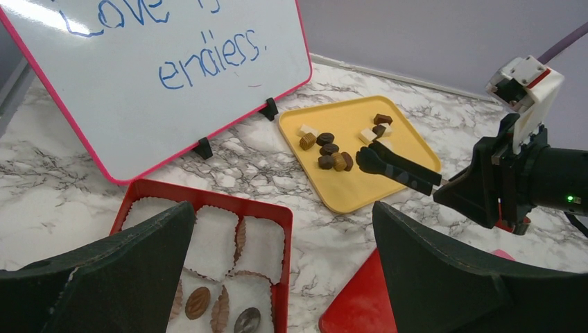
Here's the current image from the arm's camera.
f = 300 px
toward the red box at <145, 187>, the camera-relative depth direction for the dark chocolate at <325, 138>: closer
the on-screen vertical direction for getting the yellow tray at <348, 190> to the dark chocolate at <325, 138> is up
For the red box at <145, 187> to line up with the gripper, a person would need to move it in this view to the right.
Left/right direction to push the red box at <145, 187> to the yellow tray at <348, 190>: right.
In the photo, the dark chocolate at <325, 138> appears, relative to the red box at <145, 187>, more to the right.
